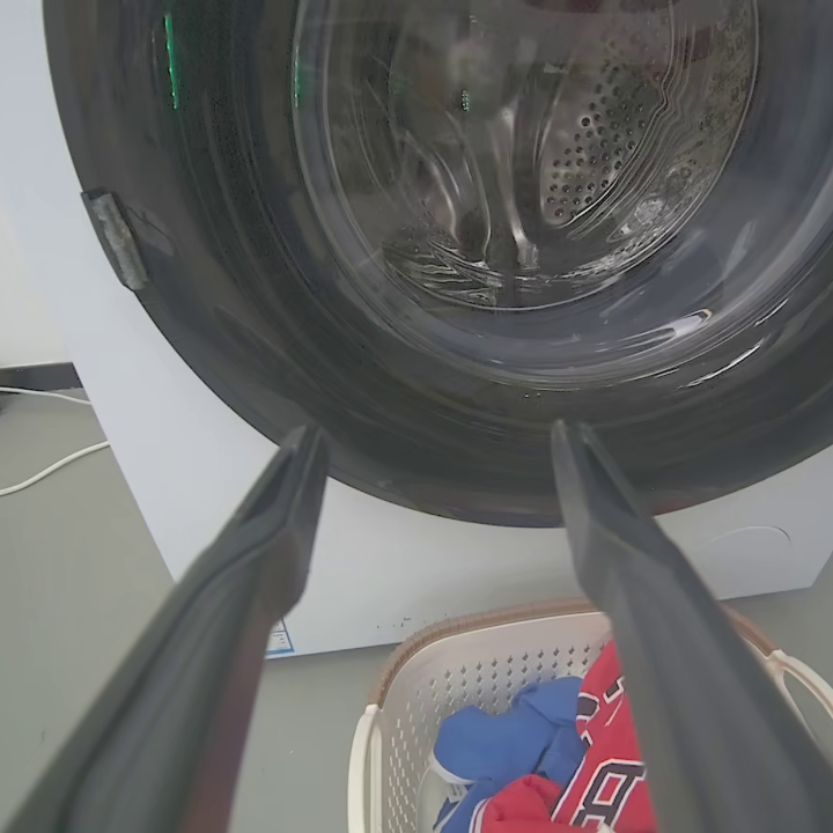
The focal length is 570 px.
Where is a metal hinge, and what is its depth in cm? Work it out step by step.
Position in the image: (117, 238)
Opposite edges: (95, 190), (140, 290)
Size in pixels = √((140 - 95)² + (290 - 190)²) = 110 px
Actual size ≈ 4.8 cm
Distance from the camera = focal length · actual size / size in pixels = 570 · 4.8 / 110 = 24.9 cm
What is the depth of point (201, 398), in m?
0.361
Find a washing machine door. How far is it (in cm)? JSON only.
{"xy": [240, 288], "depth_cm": 30.0}
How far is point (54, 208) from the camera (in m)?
0.281
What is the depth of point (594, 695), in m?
0.414
